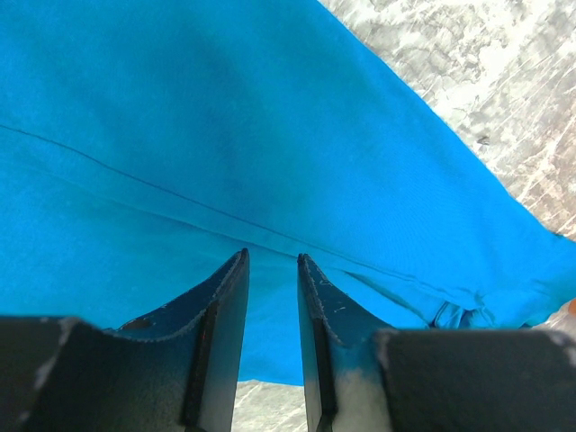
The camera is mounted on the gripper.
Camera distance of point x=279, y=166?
Around 182mm

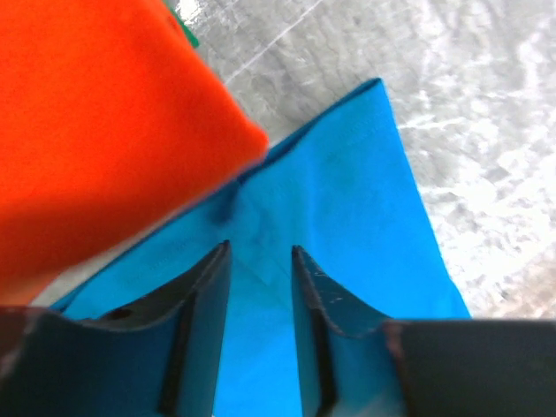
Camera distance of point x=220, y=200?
Around 184mm

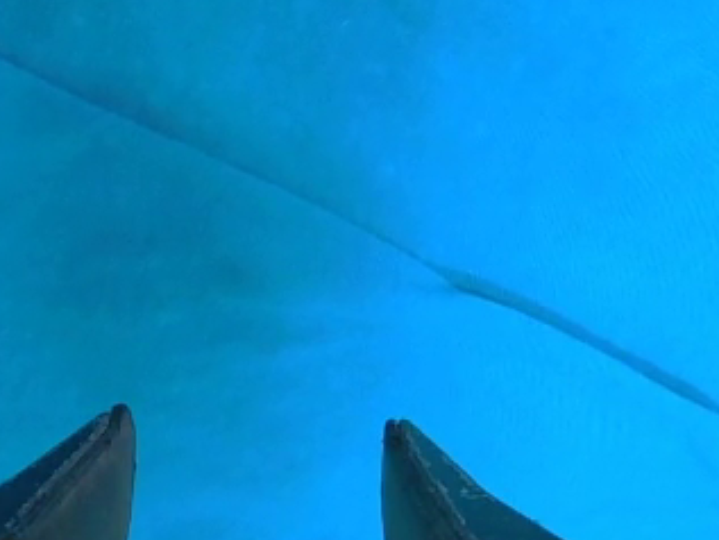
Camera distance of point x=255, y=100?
Around 181mm

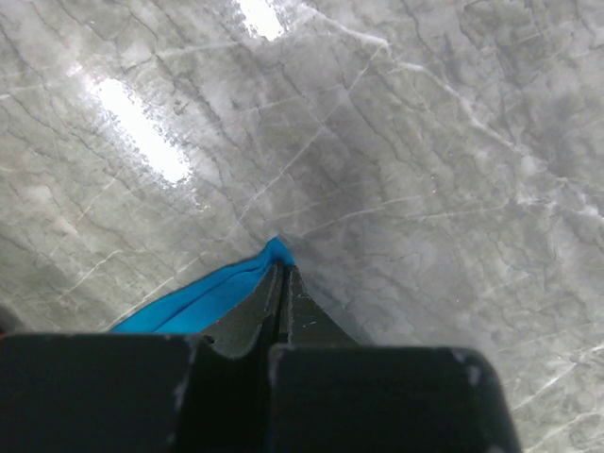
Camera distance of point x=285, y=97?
Around 128mm

